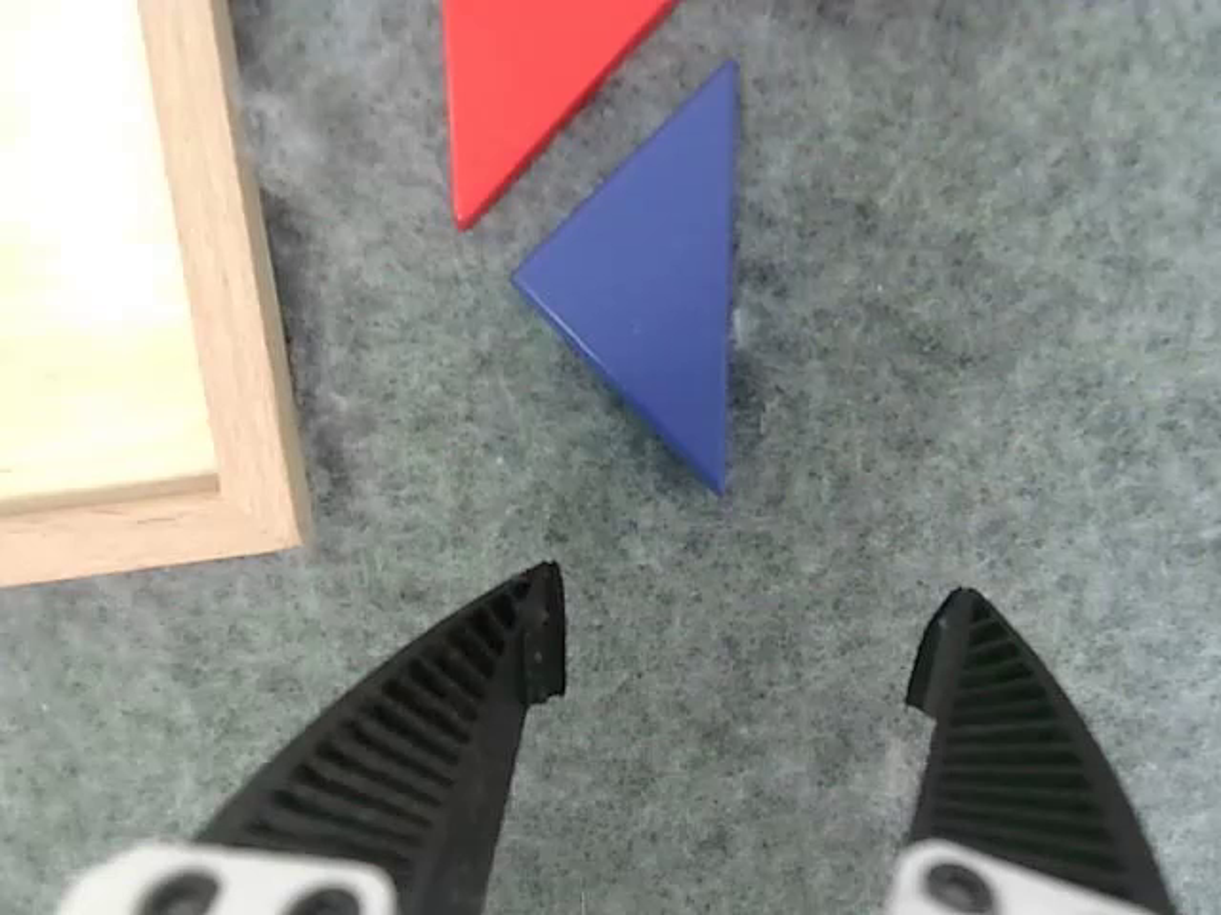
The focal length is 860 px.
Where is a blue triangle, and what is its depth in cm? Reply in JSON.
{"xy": [634, 277], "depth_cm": 13.4}
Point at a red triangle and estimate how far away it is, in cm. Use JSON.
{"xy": [527, 61], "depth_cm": 12.9}
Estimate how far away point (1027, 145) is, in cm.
14.7
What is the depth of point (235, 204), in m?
0.127
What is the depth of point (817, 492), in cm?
14.9
